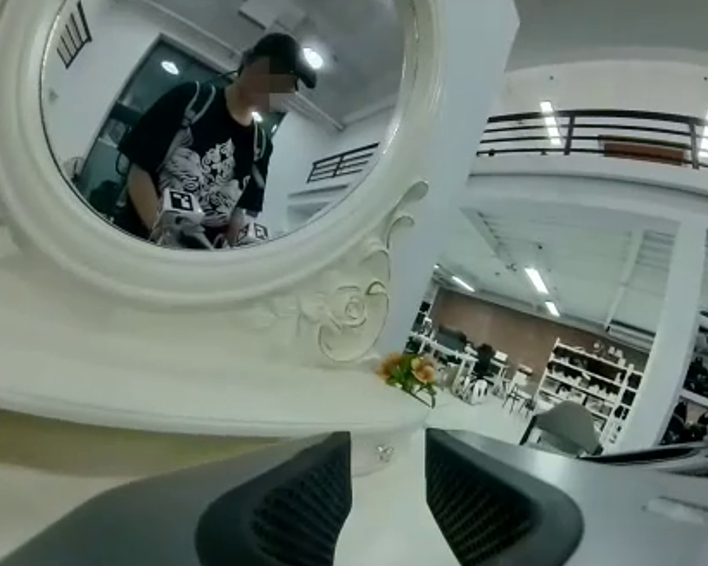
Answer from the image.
Depth-wise, point (531, 119) or point (524, 366): which comes first? Answer in a sentence.
Answer: When point (531, 119) and point (524, 366) are compared by distance to the camera, the closer is point (531, 119).
Which lies at the greater depth: point (233, 433) or point (246, 133)? Answer in a sentence.
Answer: Seen from the camera, of point (233, 433) and point (246, 133) the further one is point (246, 133).
What's the camera's distance to point (584, 180)? A rough figure will do. Answer in a sentence.
Answer: Point (584, 180) has a depth from the camera of 172cm.
Out of point (418, 187) and point (601, 138), which one is the farther away? Answer in a sentence.
Answer: Of the two, point (418, 187) and point (601, 138), the farther is point (601, 138).
Give me the direct distance from point (418, 187) to point (601, 138). A rough figure will do. Answer in a sentence.
Answer: Taking depth into account, point (418, 187) and point (601, 138) are 310cm apart.
Taking depth into account, what's the distance between point (233, 433) and point (524, 366)? A rough figure will do. Answer in a sentence.
Answer: Point (233, 433) and point (524, 366) sit about 493cm from each other.
Let me check the distance from point (584, 180) to point (531, 119). A rough figure will do. Answer in a sentence.
Answer: The distance of point (584, 180) from point (531, 119) is about 126cm.
